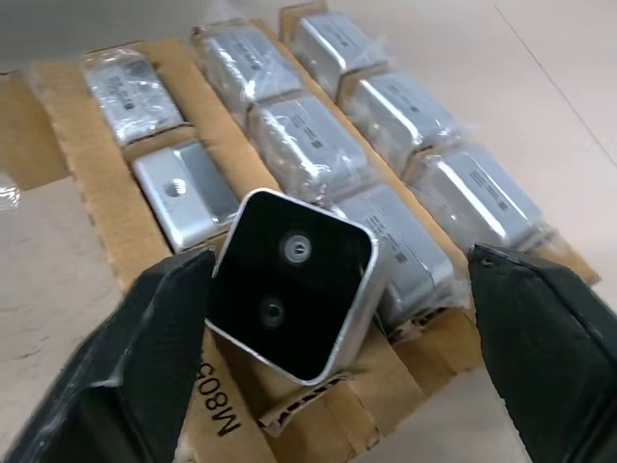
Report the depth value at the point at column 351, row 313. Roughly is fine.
9 centimetres
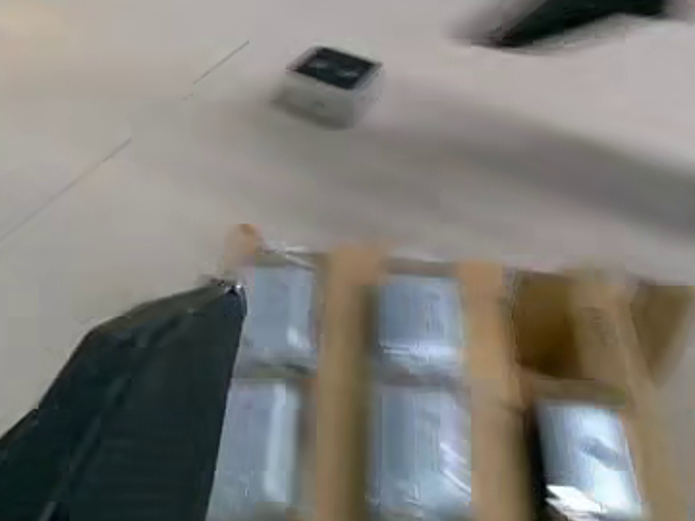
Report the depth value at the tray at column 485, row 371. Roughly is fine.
23 centimetres
